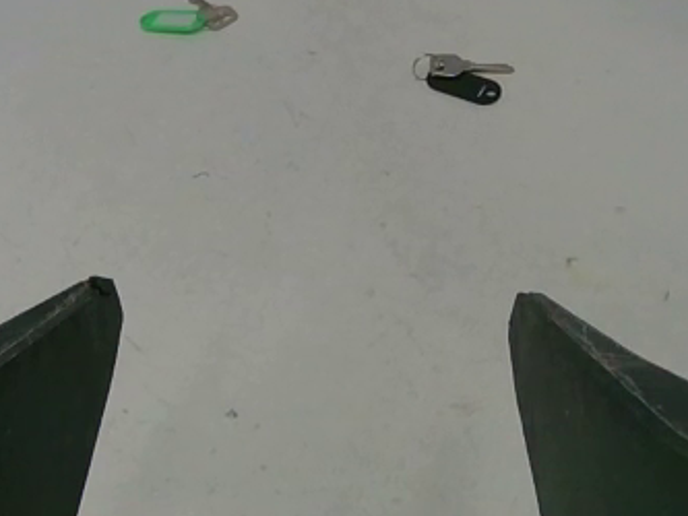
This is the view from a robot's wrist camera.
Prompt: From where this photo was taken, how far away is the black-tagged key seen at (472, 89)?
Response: Roughly 50.5 cm.

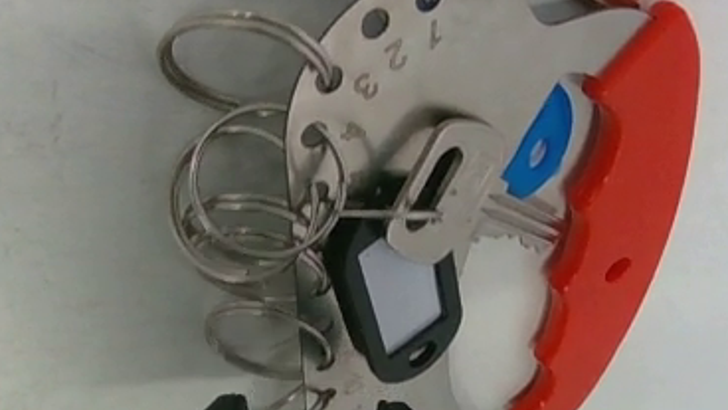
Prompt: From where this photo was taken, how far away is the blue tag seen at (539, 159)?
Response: Roughly 14.6 cm.

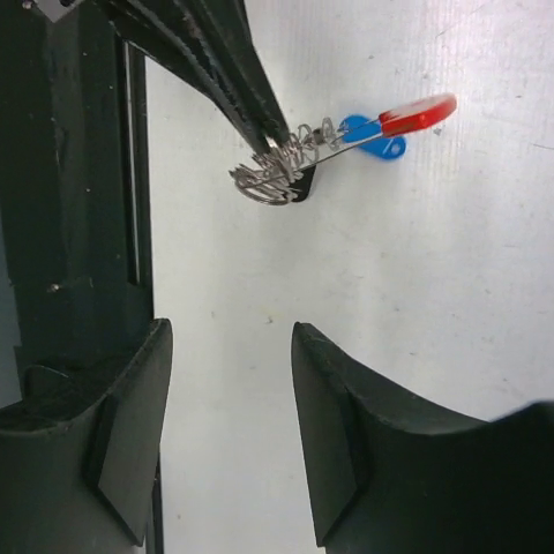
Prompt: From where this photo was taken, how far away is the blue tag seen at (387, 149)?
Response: Roughly 32.4 cm.

